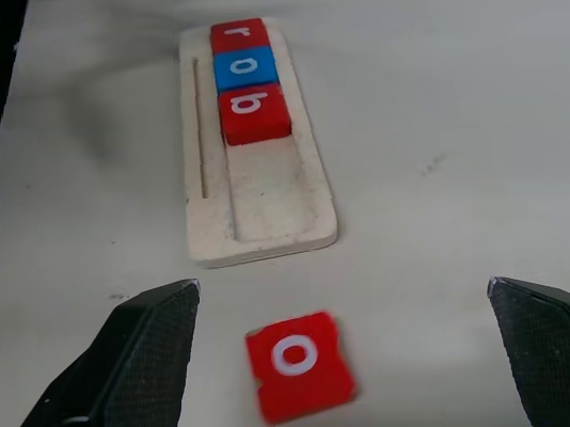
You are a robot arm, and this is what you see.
### With focus locked on the red tile at pixel (301, 372), does the red letter block at pixel (237, 35) sit behind the focus or in front of the focus?
A) behind the focus
B) in front of the focus
A) behind the focus

### Under the rule 'ignore the red tile at pixel (301, 372) unless it is the farther of it and the red letter block at pixel (237, 35) from the lens', is the red tile at pixel (301, 372) ignored?
A) yes
B) no
A) yes

